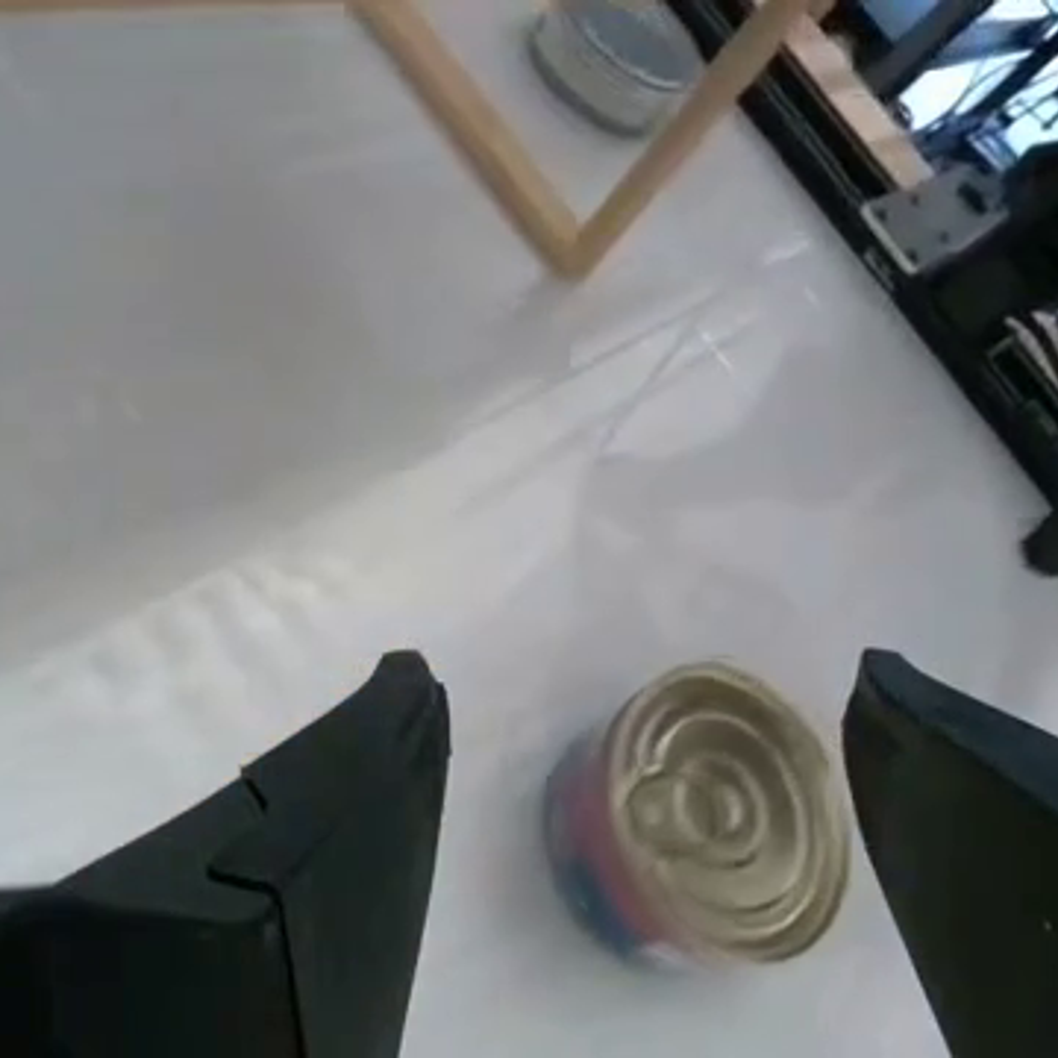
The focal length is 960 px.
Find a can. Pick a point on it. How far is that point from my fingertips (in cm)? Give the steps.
Where the fingertips would meet: at (643, 704), depth ~ 11.0 cm
Can: at (700, 836), depth ~ 26.5 cm
Ahead = object depth - fingertip depth = 26.5 - 11.0 = 15.5 cm
Right of the fingertips ~ 3.0 cm
Down from the fingertips ~ 6.4 cm
Straight-line distance = sqrt(ahead**2 + right**2 + down**2) = sqrt(15.5**2 + 3.0**2 + 6.4**2) = 17.0 cm
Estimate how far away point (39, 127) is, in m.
0.306
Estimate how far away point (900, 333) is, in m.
0.552
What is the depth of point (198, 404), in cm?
29.1
